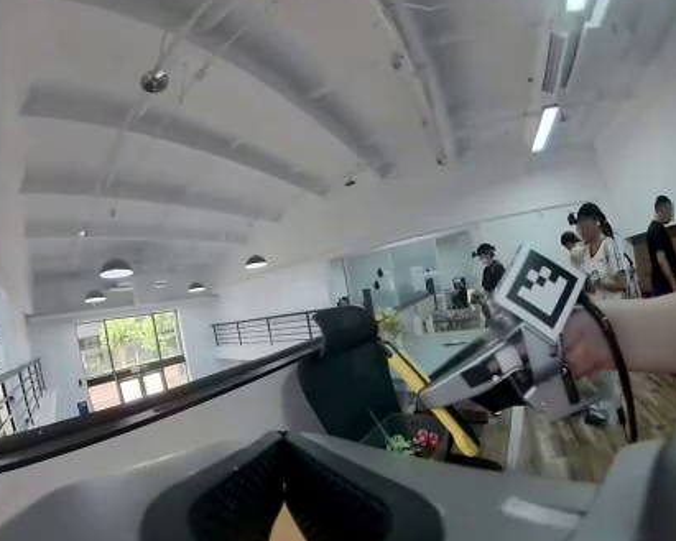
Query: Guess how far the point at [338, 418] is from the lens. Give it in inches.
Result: ~29.1in
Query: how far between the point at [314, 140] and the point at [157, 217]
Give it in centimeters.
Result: ~346.7cm
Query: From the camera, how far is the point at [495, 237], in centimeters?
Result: ~462.2cm
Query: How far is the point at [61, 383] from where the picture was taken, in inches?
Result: ~125.7in
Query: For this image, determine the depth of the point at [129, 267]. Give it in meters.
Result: ~2.838m
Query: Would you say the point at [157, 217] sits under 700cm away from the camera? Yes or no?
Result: yes
